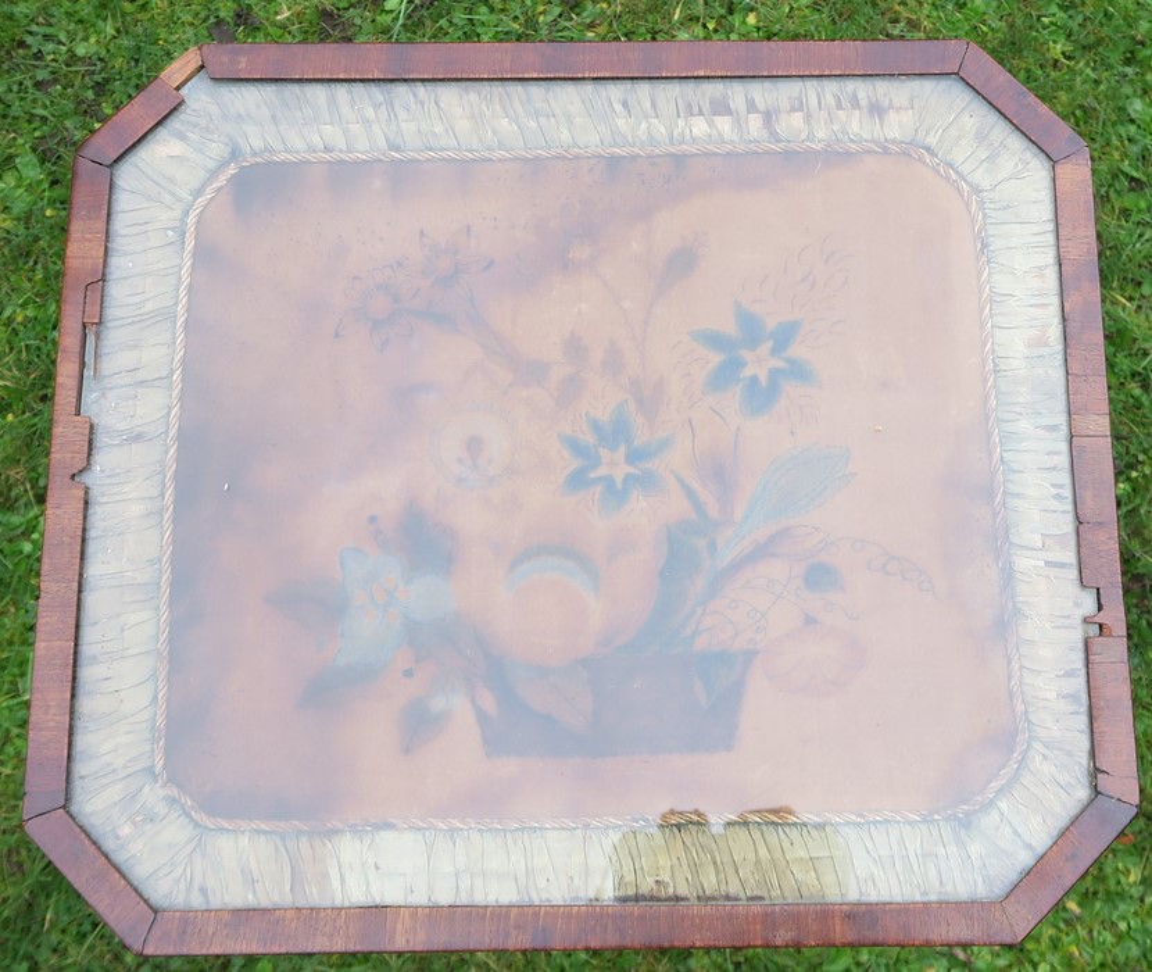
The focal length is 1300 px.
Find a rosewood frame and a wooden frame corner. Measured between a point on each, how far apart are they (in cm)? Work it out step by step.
Rosewood frame: at (623, 915), depth ≈ 59.7 cm
Wooden frame corner: at (93, 876), depth ≈ 59.8 cm
Offset in the image plane ≈ 24.4 cm
Depth offset = 59.8 - 59.7 = 0.1 cm
Distance = sqrt(offset in the image plane^2 + depth offset^2) = sqrt(24.4^2 + 0.1^2) = 24.4 cm
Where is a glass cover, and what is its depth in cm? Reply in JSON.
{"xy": [583, 499], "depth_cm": 63.1}
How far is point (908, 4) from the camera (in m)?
0.750
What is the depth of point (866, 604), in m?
0.623
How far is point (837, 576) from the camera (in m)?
0.624
